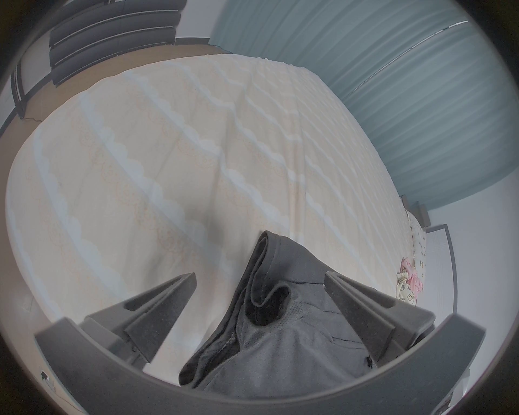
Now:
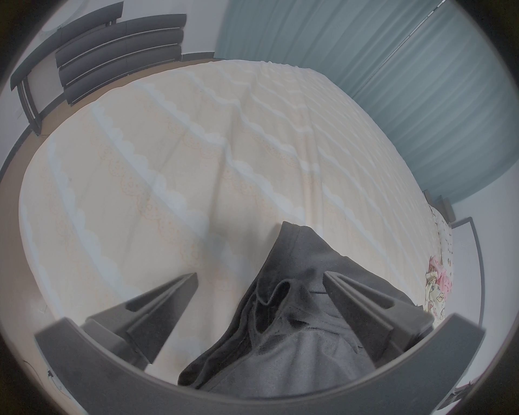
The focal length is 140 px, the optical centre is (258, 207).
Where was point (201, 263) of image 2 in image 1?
[200, 269]
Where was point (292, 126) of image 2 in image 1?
[283, 133]
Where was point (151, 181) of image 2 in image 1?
[147, 189]
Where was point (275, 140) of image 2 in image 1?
[266, 148]
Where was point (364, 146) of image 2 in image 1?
[348, 154]
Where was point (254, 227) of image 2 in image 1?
[245, 235]
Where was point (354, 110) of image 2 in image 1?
[342, 115]
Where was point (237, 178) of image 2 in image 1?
[230, 188]
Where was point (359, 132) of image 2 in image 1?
[345, 139]
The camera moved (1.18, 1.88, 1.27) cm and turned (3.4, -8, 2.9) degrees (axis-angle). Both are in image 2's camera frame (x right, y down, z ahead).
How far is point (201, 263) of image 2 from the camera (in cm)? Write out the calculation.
Match in image 1: (200, 269)
Lens distortion: too large to triangulate
Depth by eye ≈ 9.7 cm
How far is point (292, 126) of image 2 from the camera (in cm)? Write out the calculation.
Match in image 1: (283, 133)
Lens distortion: too large to triangulate
Depth by eye ≈ 21.7 cm
